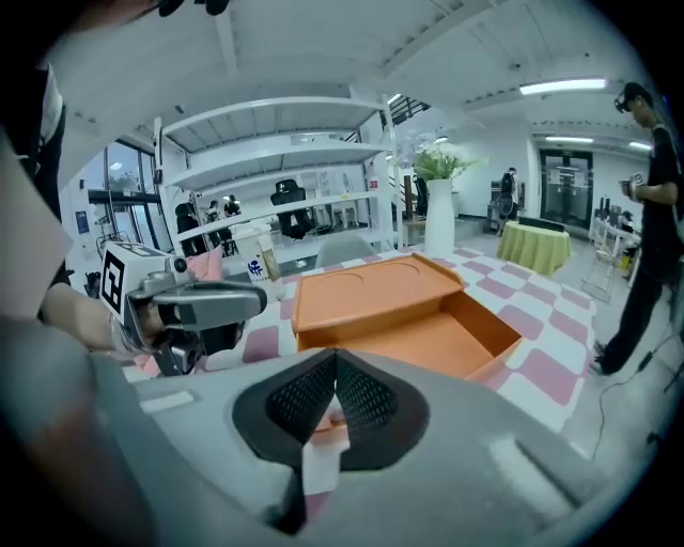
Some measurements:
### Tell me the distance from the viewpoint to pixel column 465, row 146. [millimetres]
That's 2850 mm.

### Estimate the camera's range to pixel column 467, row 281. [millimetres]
I'd say 324 mm.

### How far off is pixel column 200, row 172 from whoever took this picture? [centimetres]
The camera is 84.3 cm from pixel column 200, row 172.

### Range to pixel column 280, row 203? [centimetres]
213.4 cm.

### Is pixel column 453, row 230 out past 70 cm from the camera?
no

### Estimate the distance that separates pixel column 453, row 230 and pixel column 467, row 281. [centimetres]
Approximately 18.7 cm.

